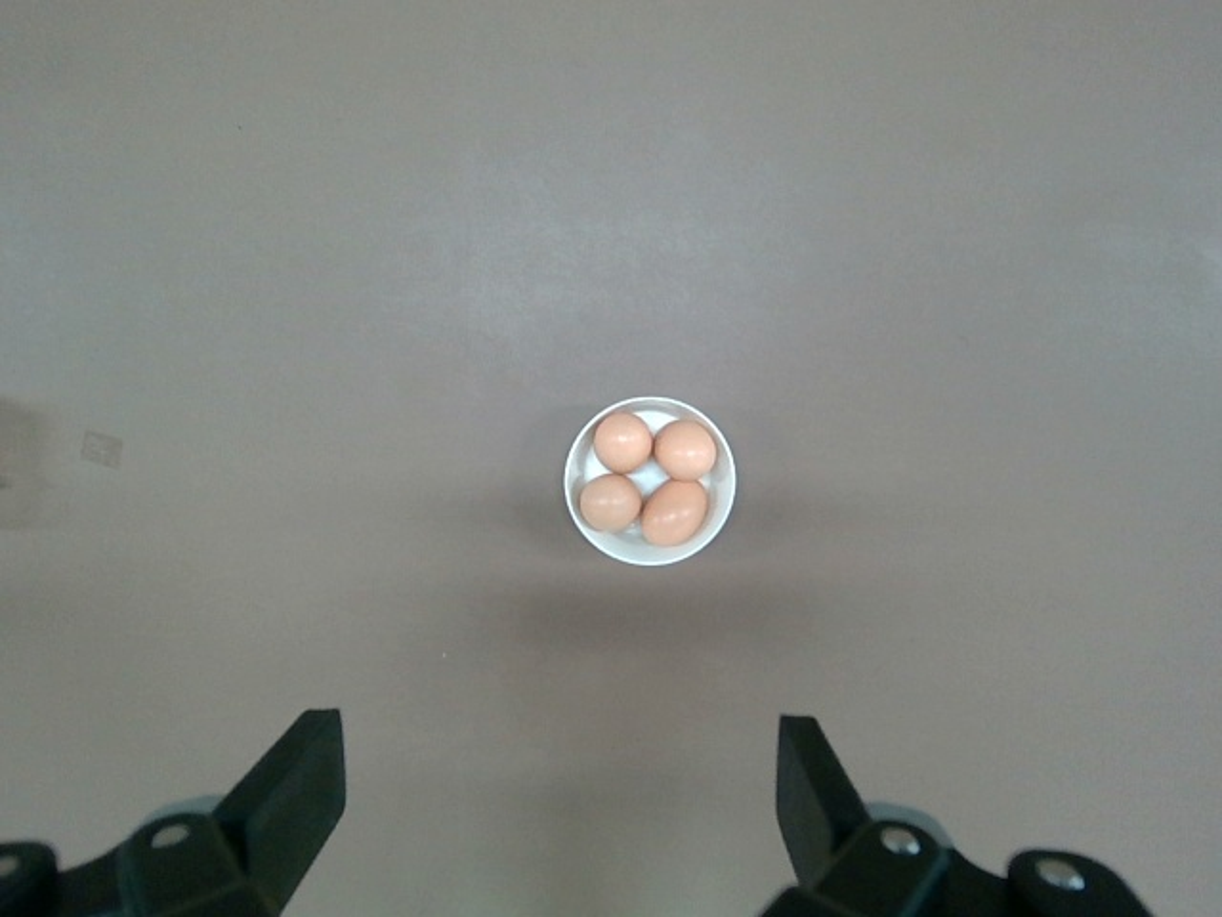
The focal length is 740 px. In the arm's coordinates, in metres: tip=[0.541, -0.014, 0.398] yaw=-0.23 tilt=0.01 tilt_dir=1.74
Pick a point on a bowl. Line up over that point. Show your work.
Bowl: at (575, 488)
Spot straight below the gripper: (597, 494)
Error right in the image ≈ -0.015 m
Error up in the image ≈ 0.002 m
Image right, in the arm's axes = (cos(yaw), sin(yaw)) = (cos(-0.23), sin(-0.23)) = (0.974, -0.228)
Image up, in the arm's axes = (-sin(yaw), cos(yaw)) = (0.228, 0.974)
Move = error right · image right + error up · image up = -0.015 · (0.974, -0.228) + 0.002 · (0.228, 0.974) = (-0.014, 0.005) m
New position = tip + move = (0.541, -0.014) + (-0.014, 0.005) = (0.527, -0.009) m
Distance to move = √((-0.014)² + 0.005²) = 0.015 m
Lined up before moving (within 0.02 m)? 0.015 < 0.02, so yes
